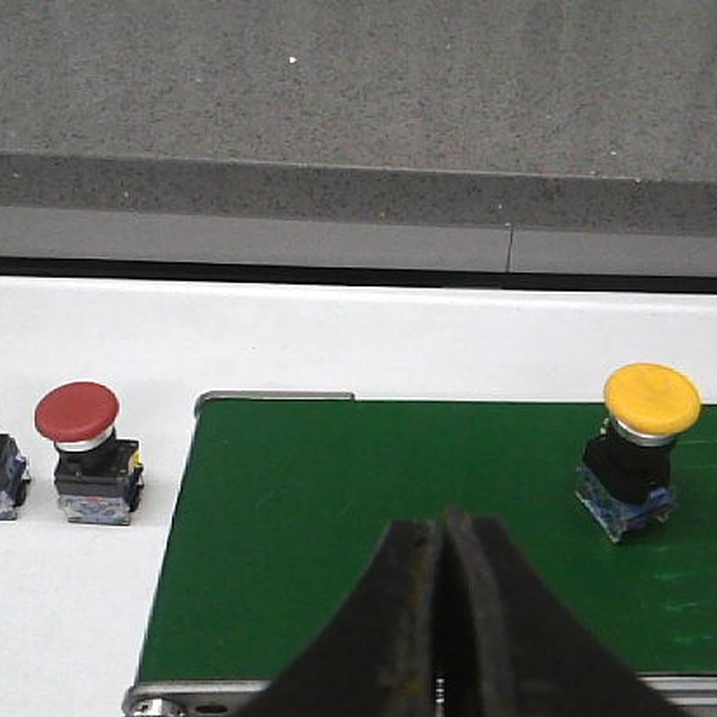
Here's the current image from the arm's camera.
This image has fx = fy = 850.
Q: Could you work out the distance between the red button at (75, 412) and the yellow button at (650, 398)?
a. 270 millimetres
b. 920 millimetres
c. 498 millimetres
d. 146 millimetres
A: a. 270 millimetres
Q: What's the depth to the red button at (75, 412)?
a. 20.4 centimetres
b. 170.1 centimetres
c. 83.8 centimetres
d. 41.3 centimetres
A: d. 41.3 centimetres
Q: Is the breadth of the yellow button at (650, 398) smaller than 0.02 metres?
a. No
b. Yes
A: a. No
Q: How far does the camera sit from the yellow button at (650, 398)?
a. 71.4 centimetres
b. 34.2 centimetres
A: b. 34.2 centimetres
